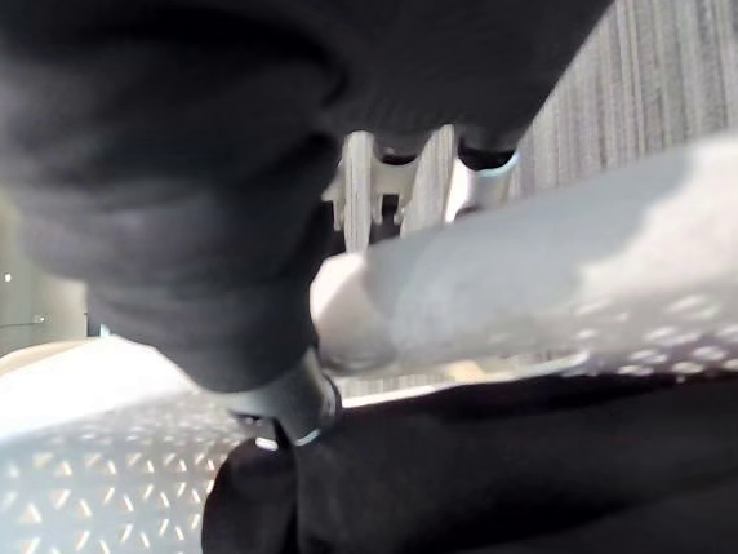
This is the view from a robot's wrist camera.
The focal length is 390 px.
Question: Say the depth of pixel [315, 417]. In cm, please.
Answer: 10.4

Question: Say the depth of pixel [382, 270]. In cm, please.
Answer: 9.4

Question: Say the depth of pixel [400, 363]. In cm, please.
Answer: 10.4

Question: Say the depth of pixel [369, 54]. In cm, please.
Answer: 5.2

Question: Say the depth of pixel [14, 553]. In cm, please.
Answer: 12.5

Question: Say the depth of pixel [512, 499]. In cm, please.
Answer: 10.6

